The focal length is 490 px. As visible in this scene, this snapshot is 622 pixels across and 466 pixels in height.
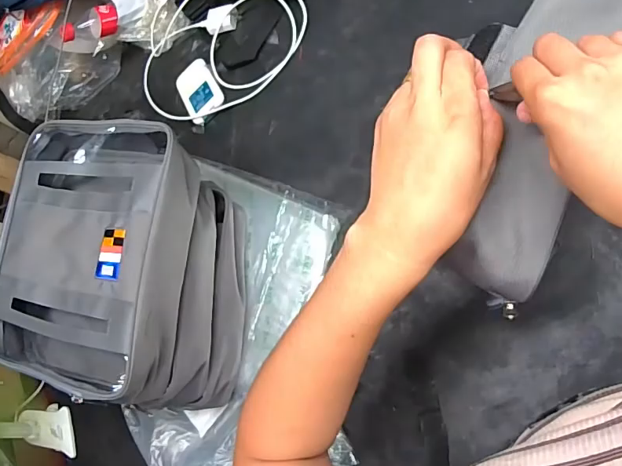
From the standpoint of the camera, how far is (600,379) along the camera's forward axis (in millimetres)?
385

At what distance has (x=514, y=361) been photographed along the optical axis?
433mm

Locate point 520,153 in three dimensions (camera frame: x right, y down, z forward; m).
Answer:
(0.123, -0.047, 0.265)

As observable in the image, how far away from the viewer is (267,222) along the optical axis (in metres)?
0.595

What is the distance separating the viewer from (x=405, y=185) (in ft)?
0.825

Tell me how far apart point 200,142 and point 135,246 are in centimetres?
32.1

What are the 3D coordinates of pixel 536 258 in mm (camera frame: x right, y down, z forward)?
(133, 17, 265)

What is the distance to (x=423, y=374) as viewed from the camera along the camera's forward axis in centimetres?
47.5

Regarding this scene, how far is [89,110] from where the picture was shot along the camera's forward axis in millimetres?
904

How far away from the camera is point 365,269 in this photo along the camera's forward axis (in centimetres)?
26.8

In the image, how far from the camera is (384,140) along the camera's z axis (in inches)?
10.44

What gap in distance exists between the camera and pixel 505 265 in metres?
0.273

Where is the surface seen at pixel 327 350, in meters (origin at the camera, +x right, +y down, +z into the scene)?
(0.008, 0.070, 0.285)
